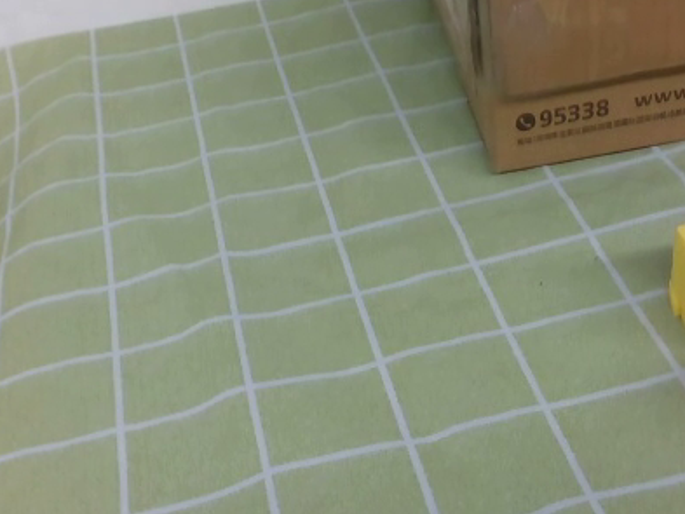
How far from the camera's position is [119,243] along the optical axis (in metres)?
0.47

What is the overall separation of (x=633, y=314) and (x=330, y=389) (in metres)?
0.12

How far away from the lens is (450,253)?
434 millimetres

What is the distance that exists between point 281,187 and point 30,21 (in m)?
0.24

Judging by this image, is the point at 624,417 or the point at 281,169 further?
the point at 281,169

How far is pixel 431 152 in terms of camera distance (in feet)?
1.62

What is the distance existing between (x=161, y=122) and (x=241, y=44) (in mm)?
84

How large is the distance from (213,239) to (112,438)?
0.11 meters

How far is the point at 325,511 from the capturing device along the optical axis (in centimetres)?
34.1

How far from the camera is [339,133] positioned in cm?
51.8

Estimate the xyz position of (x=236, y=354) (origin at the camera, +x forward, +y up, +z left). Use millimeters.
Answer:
(404, -37, 41)

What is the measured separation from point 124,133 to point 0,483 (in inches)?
8.82

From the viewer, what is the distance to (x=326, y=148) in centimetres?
50.8

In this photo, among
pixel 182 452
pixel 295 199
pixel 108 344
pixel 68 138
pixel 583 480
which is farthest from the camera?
pixel 68 138

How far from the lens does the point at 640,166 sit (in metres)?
0.46

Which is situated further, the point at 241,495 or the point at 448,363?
the point at 448,363

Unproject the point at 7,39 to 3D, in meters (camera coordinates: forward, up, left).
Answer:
(0.638, 0.129, 0.198)

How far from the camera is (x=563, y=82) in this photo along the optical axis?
436 millimetres

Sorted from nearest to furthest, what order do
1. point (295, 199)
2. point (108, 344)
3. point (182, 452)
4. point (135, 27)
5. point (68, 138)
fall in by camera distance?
1. point (182, 452)
2. point (108, 344)
3. point (295, 199)
4. point (68, 138)
5. point (135, 27)

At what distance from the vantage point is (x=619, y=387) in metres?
0.36

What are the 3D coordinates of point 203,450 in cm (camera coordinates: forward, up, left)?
(36.8, -6.8, 4.9)

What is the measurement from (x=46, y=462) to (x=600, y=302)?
212 mm

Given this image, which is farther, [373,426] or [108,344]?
[108,344]
